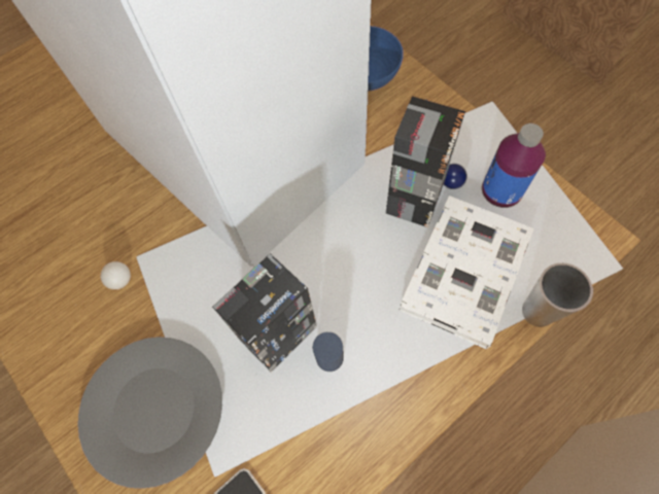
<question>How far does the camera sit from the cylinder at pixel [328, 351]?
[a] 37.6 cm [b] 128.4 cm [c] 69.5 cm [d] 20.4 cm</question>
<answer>c</answer>
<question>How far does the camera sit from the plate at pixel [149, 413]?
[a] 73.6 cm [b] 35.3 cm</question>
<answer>a</answer>
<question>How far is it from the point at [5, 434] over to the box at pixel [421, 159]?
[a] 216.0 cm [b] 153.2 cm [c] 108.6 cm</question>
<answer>b</answer>
